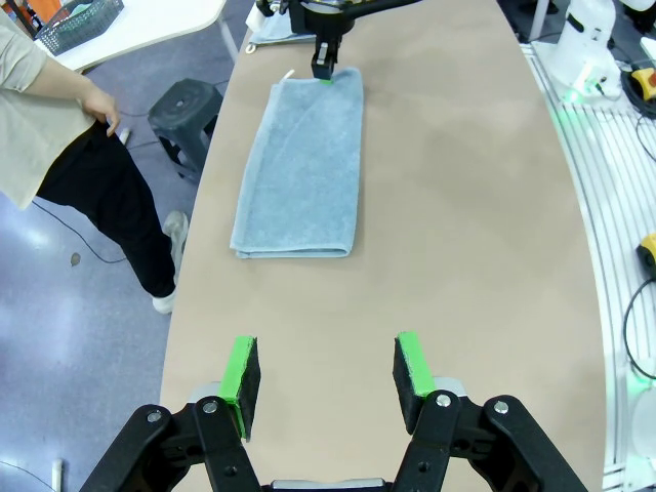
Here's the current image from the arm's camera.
Seen from the camera, the grey stool at (186, 107) lies at a depth of 133 cm.
The direct distance between the spot at (212, 15) and the grey stool at (186, 107) works out to 56 cm.
From the viewpoint of this photo, the spot at (124, 287) is 156 cm away.
The camera sees the spot at (18, 395) at a depth of 144 cm.
